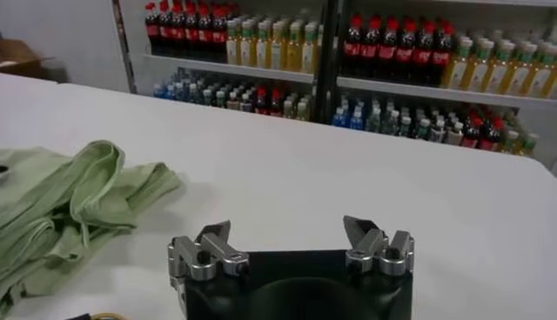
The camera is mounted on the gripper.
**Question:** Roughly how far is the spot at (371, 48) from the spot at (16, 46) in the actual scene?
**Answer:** 111.5 inches

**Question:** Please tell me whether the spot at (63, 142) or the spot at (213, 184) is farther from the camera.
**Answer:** the spot at (63, 142)

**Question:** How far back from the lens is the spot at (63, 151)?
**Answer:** 19.9 inches

